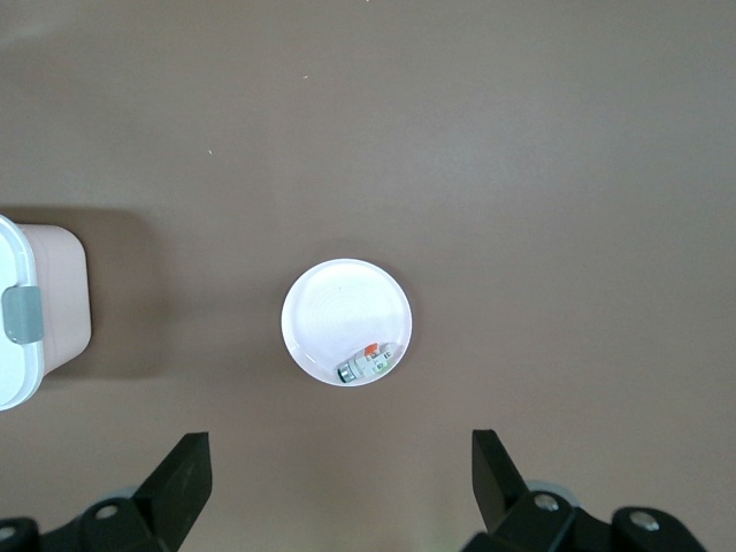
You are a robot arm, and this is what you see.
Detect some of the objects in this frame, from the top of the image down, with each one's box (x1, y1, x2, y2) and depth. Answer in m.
1. white plastic container: [0, 215, 91, 411], 0.533 m
2. white plate: [282, 259, 412, 386], 0.635 m
3. small white bottle: [337, 343, 399, 383], 0.619 m

